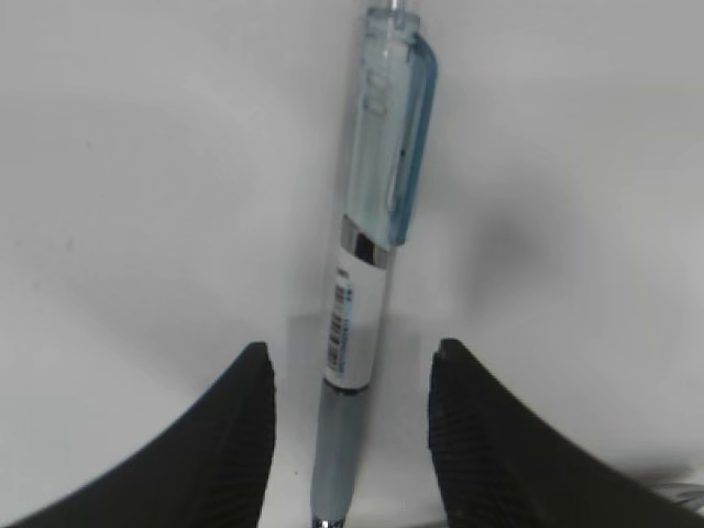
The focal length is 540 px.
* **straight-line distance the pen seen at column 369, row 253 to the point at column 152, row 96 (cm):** 6.0
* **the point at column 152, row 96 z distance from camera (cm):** 12.1
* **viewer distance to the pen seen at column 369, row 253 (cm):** 12.0
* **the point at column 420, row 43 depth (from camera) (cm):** 10.8
